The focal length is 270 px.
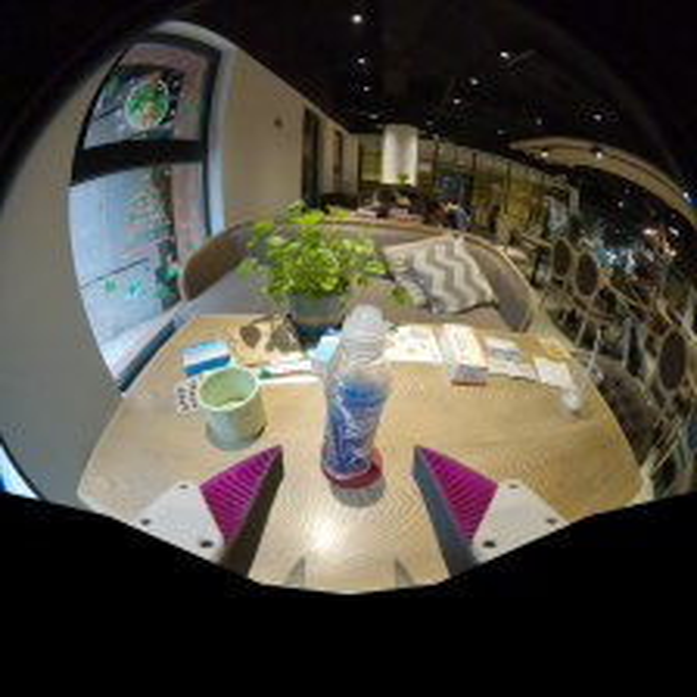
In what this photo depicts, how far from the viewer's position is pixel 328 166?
163.52 inches

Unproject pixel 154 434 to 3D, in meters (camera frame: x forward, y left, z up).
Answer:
(0.364, 0.344, -0.153)

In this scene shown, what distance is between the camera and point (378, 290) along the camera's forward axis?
1389 mm

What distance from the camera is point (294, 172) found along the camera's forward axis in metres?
2.855

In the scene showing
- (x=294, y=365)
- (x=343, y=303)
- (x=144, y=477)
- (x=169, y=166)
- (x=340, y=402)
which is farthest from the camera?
(x=169, y=166)

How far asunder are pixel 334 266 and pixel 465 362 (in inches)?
12.74

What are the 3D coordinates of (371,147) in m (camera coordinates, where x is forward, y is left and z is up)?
(4.890, -0.486, 4.487)

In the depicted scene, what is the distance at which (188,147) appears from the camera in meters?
1.073

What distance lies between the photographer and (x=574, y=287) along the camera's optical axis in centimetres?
214.0

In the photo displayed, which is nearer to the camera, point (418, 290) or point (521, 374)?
point (521, 374)

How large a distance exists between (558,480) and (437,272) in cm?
115.2

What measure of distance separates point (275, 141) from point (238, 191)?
97.8 cm

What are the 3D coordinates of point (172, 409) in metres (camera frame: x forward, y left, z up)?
(0.418, 0.331, -0.116)

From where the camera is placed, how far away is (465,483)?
0.329 feet

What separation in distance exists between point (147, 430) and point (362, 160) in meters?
6.465

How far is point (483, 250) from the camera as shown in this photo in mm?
1393

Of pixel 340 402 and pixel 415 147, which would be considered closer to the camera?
pixel 340 402

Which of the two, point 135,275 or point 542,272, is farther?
point 542,272

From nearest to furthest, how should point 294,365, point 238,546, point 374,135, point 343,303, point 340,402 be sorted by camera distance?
point 238,546
point 340,402
point 294,365
point 343,303
point 374,135

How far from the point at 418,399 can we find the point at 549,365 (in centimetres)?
42.9

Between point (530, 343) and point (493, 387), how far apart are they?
29.6 centimetres

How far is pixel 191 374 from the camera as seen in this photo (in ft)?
1.643

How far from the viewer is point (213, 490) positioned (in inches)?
3.55
